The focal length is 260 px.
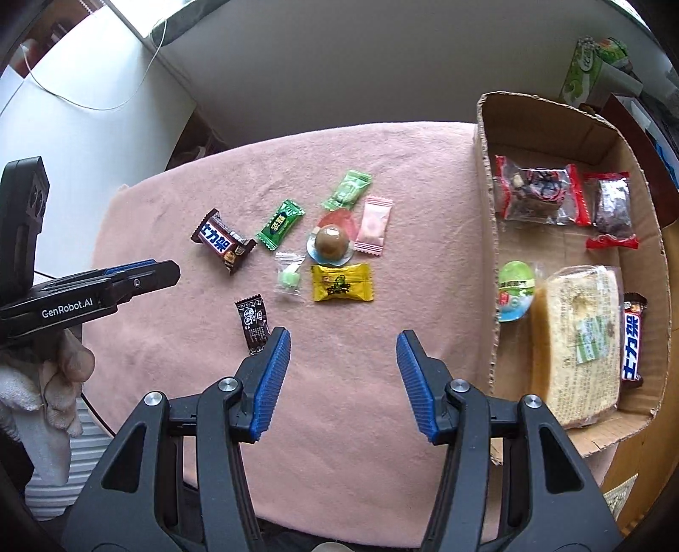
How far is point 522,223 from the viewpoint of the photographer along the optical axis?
17.6 cm

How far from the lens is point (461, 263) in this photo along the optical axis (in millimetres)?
186

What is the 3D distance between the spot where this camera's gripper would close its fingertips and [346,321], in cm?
6.9

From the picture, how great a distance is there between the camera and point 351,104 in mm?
659

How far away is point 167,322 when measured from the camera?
0.24 meters

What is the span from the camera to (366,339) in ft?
0.62

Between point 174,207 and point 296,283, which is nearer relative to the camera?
point 296,283

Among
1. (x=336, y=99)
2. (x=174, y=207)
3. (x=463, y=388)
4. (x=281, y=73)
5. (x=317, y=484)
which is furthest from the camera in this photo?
(x=336, y=99)

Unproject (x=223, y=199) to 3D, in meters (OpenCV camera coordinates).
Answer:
(-0.132, -0.077, 0.267)

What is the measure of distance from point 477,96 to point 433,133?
22.59 inches

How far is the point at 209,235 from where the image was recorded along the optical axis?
0.766 ft

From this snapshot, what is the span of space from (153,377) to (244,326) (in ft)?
0.53

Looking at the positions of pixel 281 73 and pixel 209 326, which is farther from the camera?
pixel 281 73

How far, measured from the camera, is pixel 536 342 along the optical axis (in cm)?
13.7

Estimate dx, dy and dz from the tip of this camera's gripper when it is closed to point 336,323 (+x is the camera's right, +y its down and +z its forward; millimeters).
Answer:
(-5, 6, 71)

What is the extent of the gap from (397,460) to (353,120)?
835mm

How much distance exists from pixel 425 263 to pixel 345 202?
0.08 metres

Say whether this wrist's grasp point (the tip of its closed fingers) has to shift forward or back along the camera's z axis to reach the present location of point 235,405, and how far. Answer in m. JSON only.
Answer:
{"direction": "back", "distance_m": 0.060}

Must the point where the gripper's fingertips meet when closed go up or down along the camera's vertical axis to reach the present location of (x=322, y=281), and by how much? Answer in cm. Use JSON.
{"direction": "up", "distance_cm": 2.7}

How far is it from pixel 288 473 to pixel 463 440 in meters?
0.19

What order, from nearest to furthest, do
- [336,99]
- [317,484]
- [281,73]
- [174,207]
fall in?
1. [317,484]
2. [174,207]
3. [281,73]
4. [336,99]

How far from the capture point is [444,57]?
45.7cm

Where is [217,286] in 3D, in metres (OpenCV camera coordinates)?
(-0.123, 0.018, 0.238)

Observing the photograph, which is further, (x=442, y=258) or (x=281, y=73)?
(x=281, y=73)

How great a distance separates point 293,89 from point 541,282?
29.02 inches

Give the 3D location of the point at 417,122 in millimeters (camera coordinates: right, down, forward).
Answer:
(78, -149, 231)

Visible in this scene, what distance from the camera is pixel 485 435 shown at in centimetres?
5.2
